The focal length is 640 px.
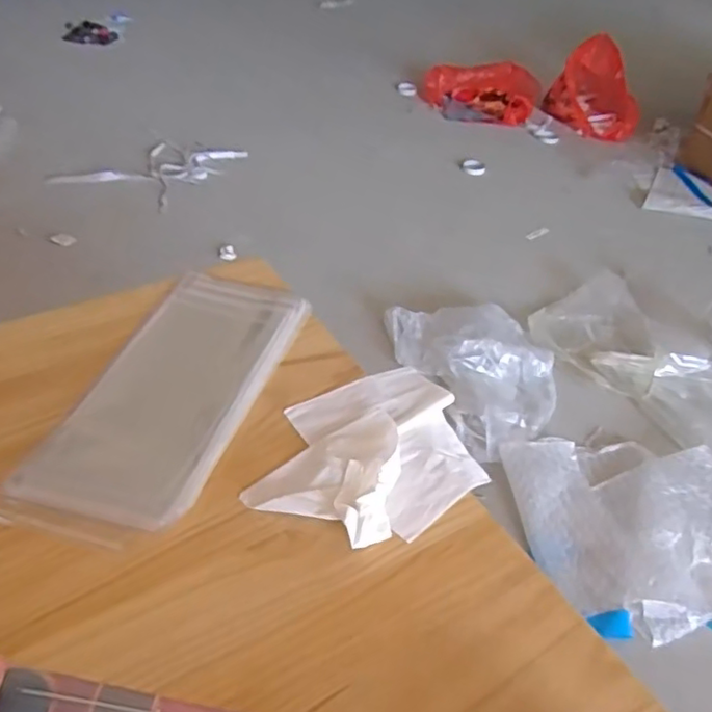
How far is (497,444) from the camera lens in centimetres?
123.8

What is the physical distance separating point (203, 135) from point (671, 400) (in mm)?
1700

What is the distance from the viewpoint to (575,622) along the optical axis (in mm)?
491

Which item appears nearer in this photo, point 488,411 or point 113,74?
point 488,411

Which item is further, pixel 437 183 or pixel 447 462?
pixel 437 183

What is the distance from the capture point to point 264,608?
1.606ft

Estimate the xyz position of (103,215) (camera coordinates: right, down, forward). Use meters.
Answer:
(-0.685, -0.379, 1.800)

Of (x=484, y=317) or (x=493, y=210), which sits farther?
(x=493, y=210)

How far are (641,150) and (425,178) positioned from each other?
0.76 meters

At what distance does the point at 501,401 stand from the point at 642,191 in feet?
3.60

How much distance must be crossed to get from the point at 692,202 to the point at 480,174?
65.2 centimetres

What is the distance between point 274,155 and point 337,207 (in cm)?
32.4

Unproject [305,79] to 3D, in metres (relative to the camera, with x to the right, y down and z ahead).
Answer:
(-0.204, -1.124, 2.690)

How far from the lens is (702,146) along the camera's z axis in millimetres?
2069

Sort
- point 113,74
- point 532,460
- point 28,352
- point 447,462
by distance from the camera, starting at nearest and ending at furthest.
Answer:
point 447,462
point 28,352
point 532,460
point 113,74

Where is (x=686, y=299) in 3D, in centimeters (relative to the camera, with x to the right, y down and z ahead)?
(90.0, -15.2, 171.7)

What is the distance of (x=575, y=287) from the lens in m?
1.62

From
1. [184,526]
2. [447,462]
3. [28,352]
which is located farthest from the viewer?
[28,352]

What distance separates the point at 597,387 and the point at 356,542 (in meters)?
1.08

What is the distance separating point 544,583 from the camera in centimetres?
51.3

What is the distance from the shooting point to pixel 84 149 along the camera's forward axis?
2.11 metres

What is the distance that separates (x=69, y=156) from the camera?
205.4 centimetres

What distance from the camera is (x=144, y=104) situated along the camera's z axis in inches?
93.02
